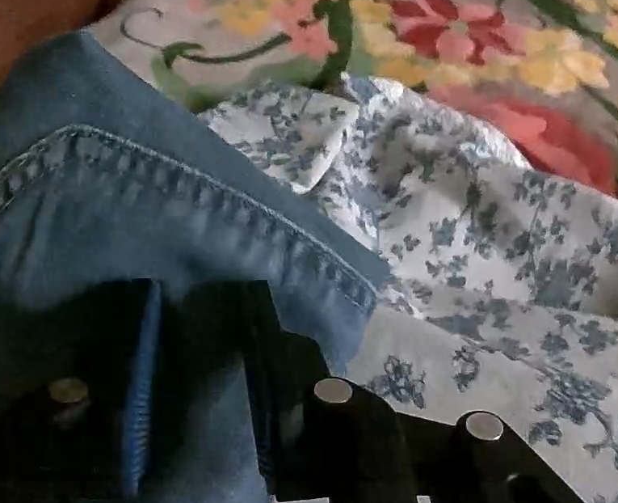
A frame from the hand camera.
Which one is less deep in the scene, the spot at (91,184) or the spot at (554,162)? The spot at (91,184).
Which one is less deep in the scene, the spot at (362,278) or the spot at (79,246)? The spot at (79,246).
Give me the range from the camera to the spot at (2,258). Roughly 11.4 centimetres.
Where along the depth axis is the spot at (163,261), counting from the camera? Roughly 11.9 centimetres.
